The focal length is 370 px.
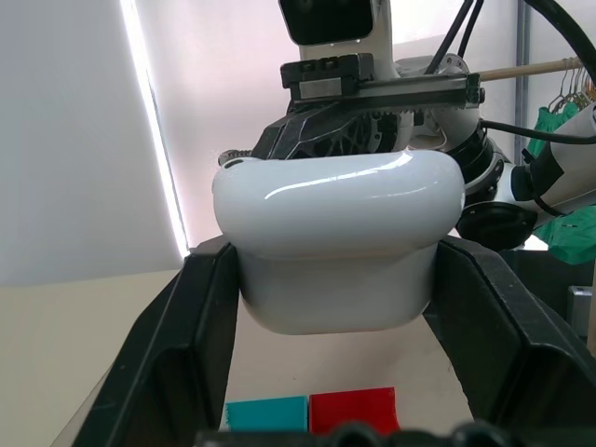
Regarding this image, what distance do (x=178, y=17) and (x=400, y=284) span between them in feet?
3.354

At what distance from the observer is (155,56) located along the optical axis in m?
0.911

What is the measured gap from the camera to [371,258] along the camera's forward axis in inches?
3.37

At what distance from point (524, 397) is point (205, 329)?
0.058 meters

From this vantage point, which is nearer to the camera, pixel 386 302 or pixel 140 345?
pixel 140 345

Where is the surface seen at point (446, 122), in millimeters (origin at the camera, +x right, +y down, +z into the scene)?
(107, -75, 266)

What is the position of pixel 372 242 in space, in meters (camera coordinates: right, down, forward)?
(0.016, 0.004, 0.078)

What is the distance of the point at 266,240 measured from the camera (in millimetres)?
77

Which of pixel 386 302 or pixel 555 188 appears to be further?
pixel 555 188

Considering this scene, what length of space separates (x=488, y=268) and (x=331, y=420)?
25.9 cm

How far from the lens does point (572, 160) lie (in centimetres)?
29.0

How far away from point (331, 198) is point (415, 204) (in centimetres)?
1.7

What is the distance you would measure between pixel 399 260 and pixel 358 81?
86mm

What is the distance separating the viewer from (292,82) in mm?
149

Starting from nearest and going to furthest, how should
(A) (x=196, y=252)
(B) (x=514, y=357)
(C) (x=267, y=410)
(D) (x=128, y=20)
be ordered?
(B) (x=514, y=357), (A) (x=196, y=252), (C) (x=267, y=410), (D) (x=128, y=20)

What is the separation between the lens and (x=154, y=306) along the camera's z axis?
67 millimetres

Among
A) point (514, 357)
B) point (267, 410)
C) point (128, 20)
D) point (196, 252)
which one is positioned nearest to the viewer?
point (514, 357)

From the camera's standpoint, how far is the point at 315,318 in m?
0.094

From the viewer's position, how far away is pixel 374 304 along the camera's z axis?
91 millimetres

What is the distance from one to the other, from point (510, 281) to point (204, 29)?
101.8 centimetres

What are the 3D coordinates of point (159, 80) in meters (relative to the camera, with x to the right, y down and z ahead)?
(-0.355, -0.368, 0.924)

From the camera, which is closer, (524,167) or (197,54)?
(524,167)

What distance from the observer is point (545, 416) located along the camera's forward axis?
6.3cm
